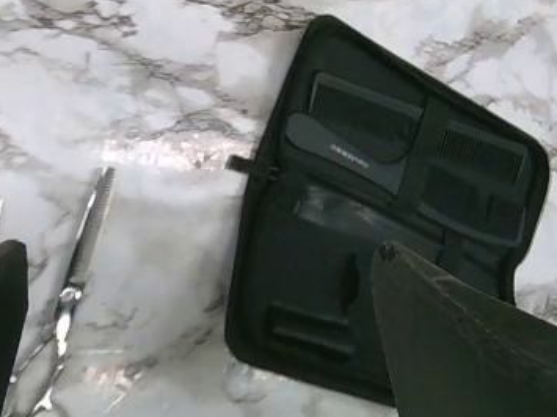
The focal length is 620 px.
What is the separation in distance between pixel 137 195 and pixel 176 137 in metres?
0.039

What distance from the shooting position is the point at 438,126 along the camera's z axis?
41.7cm

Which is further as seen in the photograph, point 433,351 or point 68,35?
point 68,35

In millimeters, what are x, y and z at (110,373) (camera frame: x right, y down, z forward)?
(-90, 88, 327)

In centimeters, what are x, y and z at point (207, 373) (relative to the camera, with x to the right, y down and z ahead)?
(-4.1, 9.4, 35.4)

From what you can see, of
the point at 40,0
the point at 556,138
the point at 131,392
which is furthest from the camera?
the point at 556,138

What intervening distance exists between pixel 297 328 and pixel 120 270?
10.1cm

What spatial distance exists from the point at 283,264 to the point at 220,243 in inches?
1.50

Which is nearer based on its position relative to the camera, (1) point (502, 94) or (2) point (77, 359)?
(2) point (77, 359)

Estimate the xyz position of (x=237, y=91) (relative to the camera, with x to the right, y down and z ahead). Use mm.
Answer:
(-24, -68, 356)

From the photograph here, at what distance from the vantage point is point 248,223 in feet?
1.139

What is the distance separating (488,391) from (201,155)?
0.901ft

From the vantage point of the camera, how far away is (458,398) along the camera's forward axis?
3.93 inches

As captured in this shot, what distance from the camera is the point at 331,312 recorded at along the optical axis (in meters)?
0.362

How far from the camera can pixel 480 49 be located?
0.449 metres

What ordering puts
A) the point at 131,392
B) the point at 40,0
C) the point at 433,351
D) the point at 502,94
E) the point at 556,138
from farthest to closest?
1. the point at 556,138
2. the point at 502,94
3. the point at 131,392
4. the point at 40,0
5. the point at 433,351

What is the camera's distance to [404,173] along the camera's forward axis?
40.6 centimetres

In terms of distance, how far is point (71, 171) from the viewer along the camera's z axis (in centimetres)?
31.1

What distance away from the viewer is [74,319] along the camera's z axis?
0.316 m

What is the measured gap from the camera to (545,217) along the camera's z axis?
1.600 feet

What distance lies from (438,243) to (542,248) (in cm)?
12.1

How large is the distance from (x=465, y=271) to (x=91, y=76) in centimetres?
26.9
